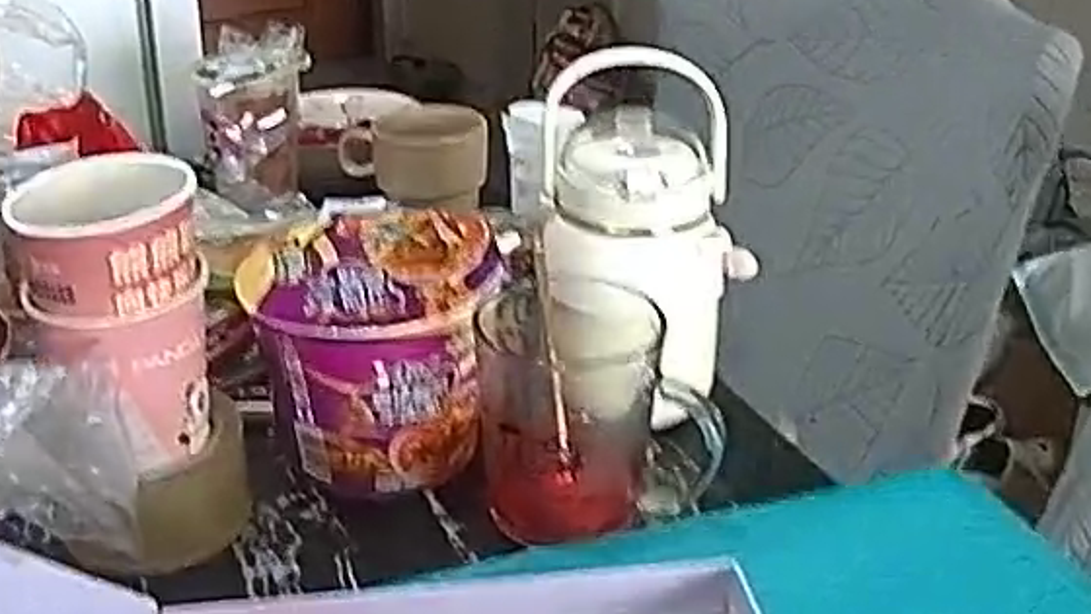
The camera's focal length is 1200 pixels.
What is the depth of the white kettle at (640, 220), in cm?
62.4
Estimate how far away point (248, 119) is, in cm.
84.8
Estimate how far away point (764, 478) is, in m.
0.611
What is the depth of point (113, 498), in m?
0.488
